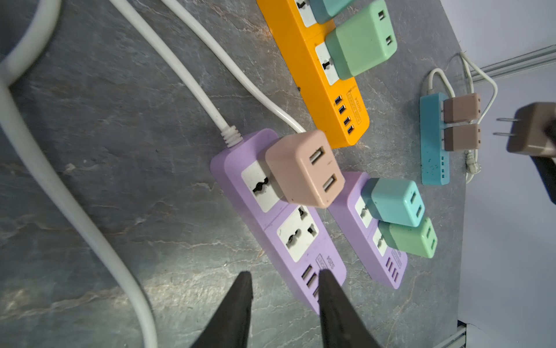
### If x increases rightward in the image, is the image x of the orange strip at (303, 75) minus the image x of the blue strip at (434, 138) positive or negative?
Negative

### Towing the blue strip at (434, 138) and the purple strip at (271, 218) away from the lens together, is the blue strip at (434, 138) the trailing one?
No

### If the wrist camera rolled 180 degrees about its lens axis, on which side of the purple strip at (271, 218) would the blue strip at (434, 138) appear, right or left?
Left

